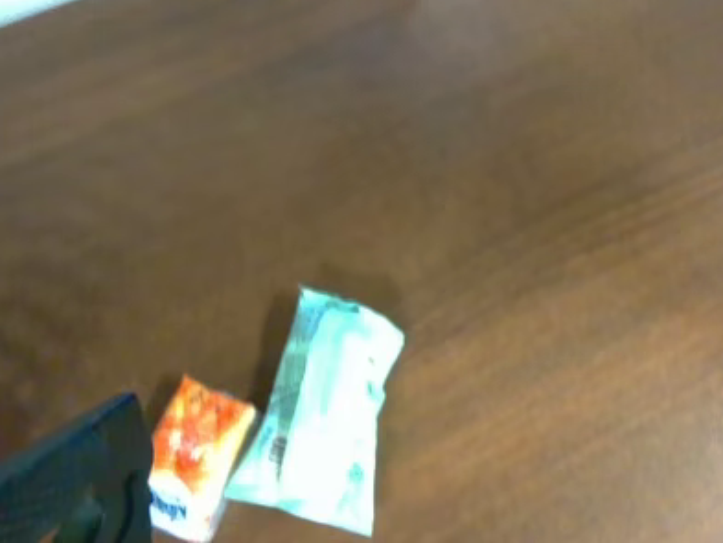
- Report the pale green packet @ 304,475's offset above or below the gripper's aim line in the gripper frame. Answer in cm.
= 19.5 down
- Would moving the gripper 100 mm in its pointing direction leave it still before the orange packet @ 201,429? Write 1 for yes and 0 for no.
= 1
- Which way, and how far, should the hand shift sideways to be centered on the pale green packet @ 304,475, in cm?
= 7.6 left
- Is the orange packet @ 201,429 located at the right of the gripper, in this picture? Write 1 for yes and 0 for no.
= 0
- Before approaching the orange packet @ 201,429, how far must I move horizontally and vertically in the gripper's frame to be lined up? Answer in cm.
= 13.7 left, 18.2 down
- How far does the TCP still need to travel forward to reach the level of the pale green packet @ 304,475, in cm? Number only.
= 15.4
